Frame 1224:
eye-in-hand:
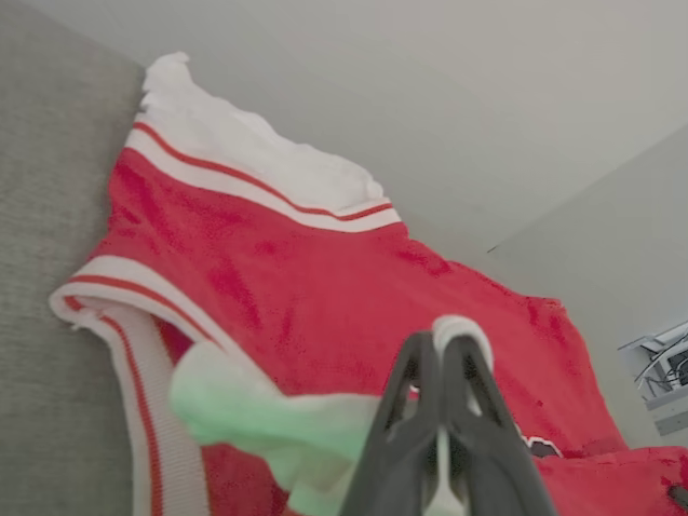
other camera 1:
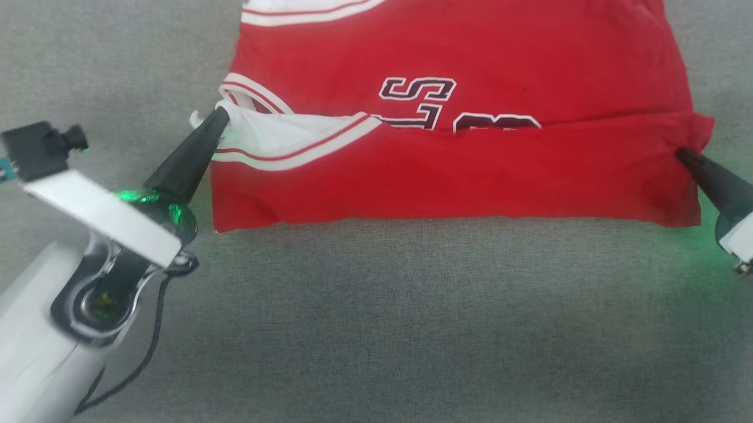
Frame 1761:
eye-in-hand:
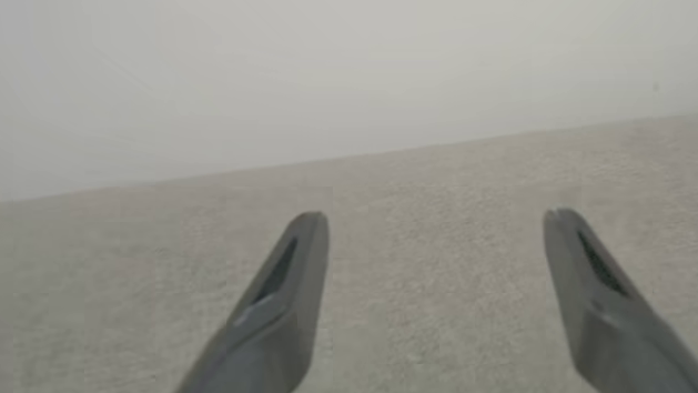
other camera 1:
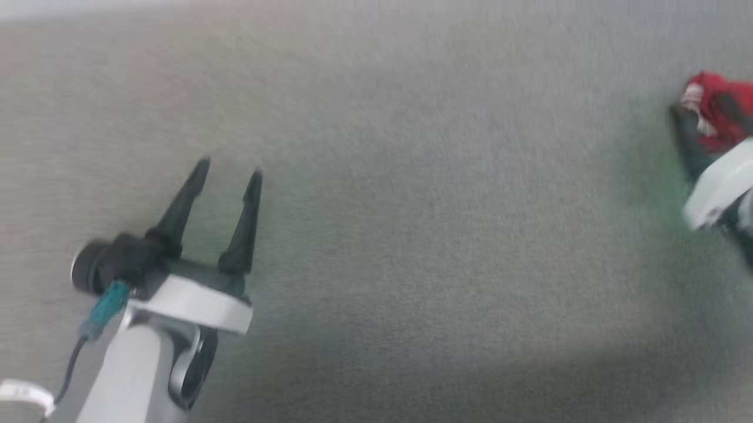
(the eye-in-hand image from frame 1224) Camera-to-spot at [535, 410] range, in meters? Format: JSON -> {"result_m": 0.356}
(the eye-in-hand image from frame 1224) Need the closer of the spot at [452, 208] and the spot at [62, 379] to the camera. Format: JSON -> {"result": "spot at [62, 379]"}
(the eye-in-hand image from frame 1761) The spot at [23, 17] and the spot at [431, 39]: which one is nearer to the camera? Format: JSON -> {"result": "spot at [23, 17]"}
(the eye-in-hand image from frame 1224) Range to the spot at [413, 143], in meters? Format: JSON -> {"result_m": 0.570}
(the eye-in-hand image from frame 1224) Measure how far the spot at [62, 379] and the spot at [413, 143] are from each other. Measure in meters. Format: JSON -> {"result_m": 0.455}
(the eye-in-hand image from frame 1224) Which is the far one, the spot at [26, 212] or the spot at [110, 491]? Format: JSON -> {"result": "spot at [26, 212]"}
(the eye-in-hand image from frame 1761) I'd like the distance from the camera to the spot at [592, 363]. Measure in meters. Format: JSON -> {"result_m": 0.077}
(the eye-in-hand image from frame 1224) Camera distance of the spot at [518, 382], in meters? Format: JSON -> {"result_m": 0.363}
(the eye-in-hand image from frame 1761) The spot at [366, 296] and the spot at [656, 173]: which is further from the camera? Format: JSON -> {"result": "spot at [656, 173]"}
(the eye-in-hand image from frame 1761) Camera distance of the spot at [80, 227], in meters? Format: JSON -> {"result_m": 0.318}
